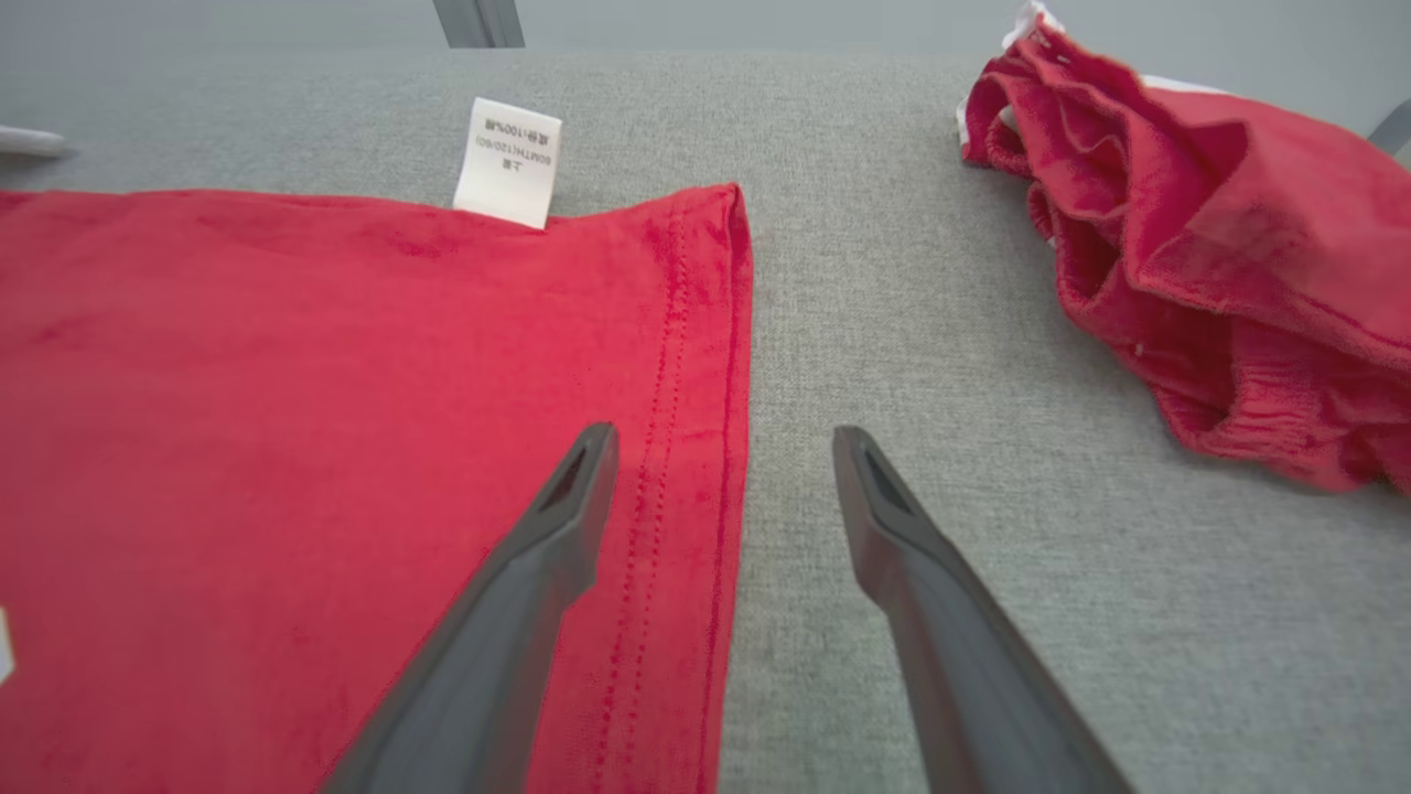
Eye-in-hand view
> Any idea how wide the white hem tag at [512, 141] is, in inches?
around 1.0 inches
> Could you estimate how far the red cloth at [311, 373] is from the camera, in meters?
around 0.133 meters
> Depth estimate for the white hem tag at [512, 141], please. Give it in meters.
around 0.154 meters
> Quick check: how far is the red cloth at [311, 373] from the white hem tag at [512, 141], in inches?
around 3.2 inches
